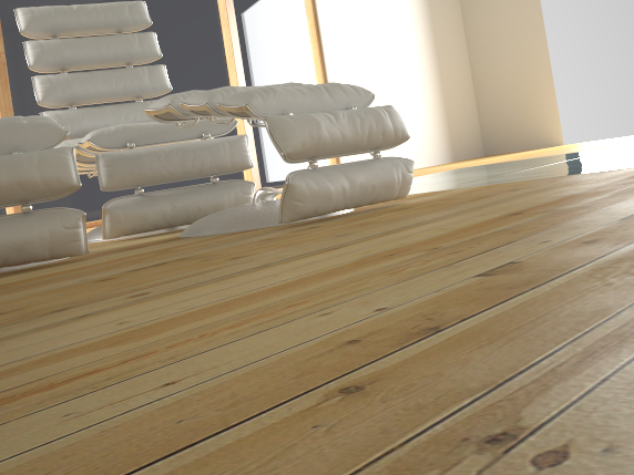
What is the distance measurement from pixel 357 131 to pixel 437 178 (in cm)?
200

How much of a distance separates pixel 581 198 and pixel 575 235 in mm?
702

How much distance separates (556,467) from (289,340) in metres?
0.46

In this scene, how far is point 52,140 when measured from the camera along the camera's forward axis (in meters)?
2.60

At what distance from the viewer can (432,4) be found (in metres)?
8.29

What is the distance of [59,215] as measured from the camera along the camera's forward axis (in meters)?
2.51

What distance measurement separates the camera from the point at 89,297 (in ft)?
5.17

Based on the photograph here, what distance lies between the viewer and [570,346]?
72cm

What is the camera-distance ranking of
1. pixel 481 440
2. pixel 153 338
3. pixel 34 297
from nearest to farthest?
pixel 481 440
pixel 153 338
pixel 34 297

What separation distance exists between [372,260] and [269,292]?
25cm

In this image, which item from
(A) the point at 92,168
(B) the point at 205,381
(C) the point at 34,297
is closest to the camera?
(B) the point at 205,381

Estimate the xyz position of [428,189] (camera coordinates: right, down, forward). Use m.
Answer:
(0.41, -0.18, 3.64)

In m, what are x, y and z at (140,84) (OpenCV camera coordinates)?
(-0.72, -0.62, 3.94)

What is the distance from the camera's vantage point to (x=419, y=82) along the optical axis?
7.98 meters

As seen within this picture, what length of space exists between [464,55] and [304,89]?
612cm

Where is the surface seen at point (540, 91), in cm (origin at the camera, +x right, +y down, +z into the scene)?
(191, -126, 841)

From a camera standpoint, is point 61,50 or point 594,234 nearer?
point 594,234

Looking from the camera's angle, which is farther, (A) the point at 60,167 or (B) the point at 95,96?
(B) the point at 95,96

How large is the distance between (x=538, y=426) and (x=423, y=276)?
2.24 ft

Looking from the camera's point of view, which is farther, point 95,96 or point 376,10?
point 376,10

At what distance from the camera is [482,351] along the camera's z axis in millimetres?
742

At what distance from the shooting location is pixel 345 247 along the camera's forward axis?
1.78 m

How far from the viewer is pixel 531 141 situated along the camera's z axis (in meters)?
8.53
